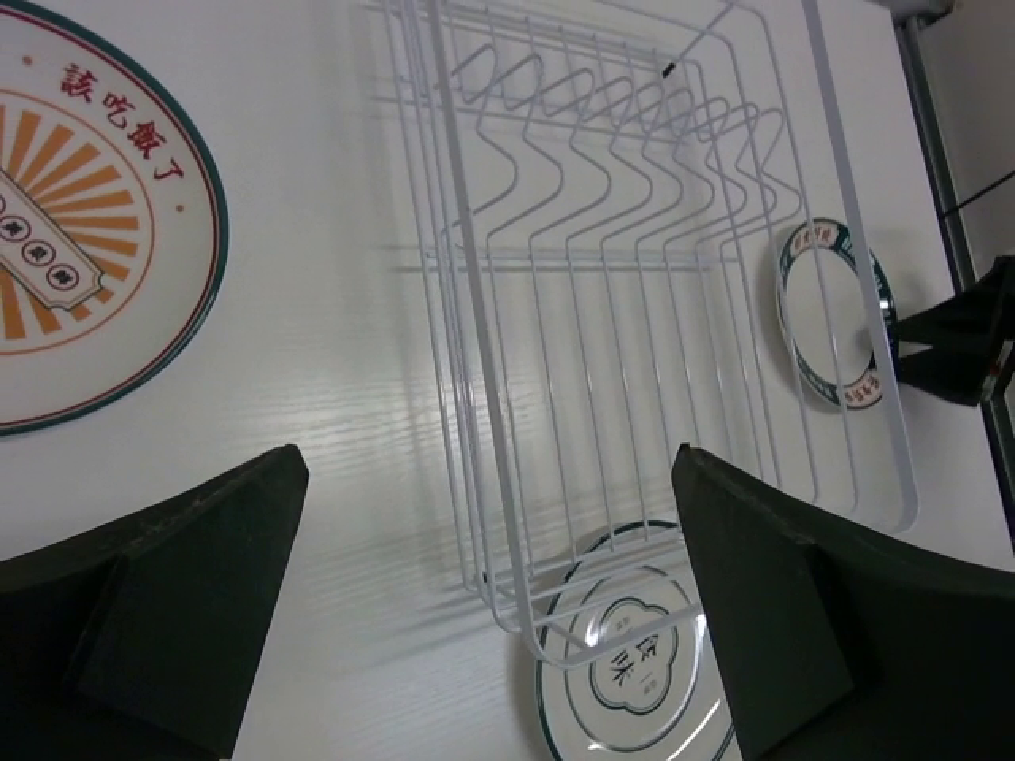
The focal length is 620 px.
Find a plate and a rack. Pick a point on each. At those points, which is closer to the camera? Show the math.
Plate: at (114, 225), depth ≈ 29.8 cm
Rack: at (608, 191), depth ≈ 46.0 cm
Compare the depths: 29.8 < 46.0
Closer to the camera: plate
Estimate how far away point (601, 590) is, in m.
0.41
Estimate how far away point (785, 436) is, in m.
0.53
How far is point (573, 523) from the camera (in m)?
0.41
